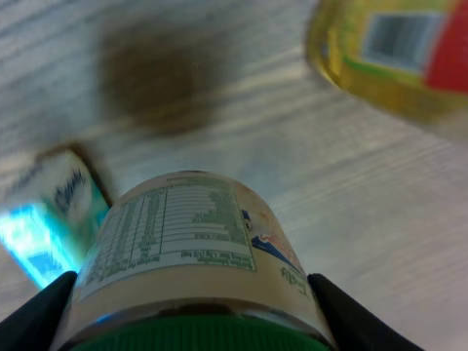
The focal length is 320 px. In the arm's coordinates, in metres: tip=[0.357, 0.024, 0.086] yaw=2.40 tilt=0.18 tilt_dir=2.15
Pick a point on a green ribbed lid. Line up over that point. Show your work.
Green ribbed lid: at (202, 332)
Going straight down, the gripper lands at: (174, 163)
Error right in the image ≈ -0.005 m (measured parallel to the ground, though from here the point appears right of the landing spot)
Error up in the image ≈ 0.024 m (measured parallel to the ground, though from here the point appears below the landing spot)
Image right, in the arm's axes = (cos(yaw), sin(yaw)) = (cos(2.40), sin(2.40)) = (-0.737, 0.675)
Image up, in the arm's axes = (-sin(yaw), cos(yaw)) = (-0.675, -0.737)
Move = error right × image right + error up × image up = -0.005 × (-0.737, 0.675) + 0.024 × (-0.675, -0.737) = (-0.013, -0.021) m
Target = tip + move = (0.357, 0.024) + (-0.013, -0.021) = (0.344, 0.003) m
Distance to move = √((-0.013)² + (-0.021)²) = 0.025 m
Lined up before moving (within 0.02 m)? 0.025 ≥ 0.02, so no
